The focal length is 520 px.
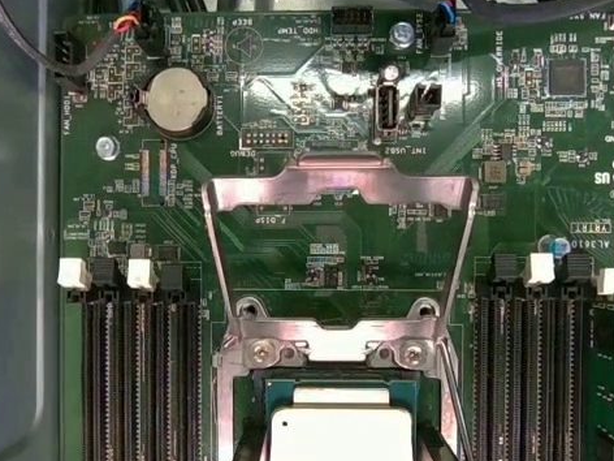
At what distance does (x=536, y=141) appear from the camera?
0.543 ft

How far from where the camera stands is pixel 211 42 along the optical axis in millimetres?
173

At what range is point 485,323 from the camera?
0.523 feet

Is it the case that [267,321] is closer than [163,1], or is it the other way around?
[267,321]

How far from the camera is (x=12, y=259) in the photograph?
0.15 metres

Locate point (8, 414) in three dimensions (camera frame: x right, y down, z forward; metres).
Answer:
(-0.086, 0.053, 0.146)

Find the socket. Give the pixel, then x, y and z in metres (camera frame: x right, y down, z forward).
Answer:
(247,399), at (-0.019, 0.054, 0.163)

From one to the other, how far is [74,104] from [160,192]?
0.135 ft

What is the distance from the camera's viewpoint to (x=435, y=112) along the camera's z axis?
16.8cm

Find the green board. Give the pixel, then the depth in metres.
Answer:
(524, 203), 0.164 metres

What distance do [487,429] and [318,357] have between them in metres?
0.06

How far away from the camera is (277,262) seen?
0.17 meters

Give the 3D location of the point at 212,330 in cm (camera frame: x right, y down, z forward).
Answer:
(-3.0, 3.2, 16.6)

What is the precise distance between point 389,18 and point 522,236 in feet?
0.27

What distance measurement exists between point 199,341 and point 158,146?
0.213 feet

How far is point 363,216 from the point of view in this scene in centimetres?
16.7

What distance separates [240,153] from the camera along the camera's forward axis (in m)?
0.17

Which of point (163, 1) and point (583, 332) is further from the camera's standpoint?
point (163, 1)
